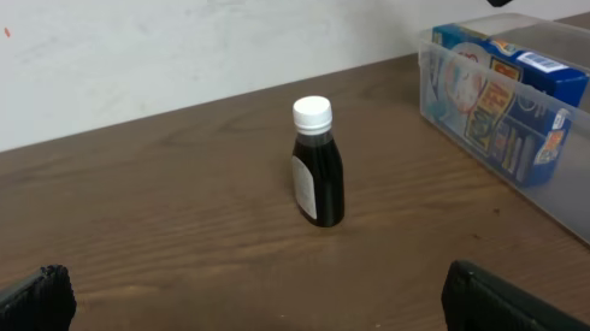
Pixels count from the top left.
The blue box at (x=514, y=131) is at a depth of 32.7 cm.
Depth-wise, along the approach, the bottle lies in front of the fingers by 20.5 cm.
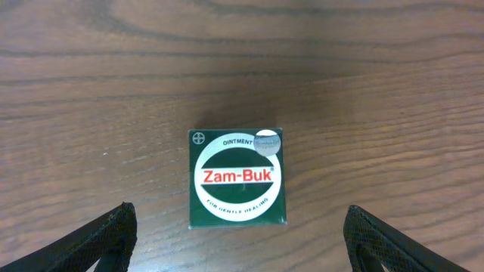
The dark green Zam-Buk ointment box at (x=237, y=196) is at a depth of 15.4 cm.
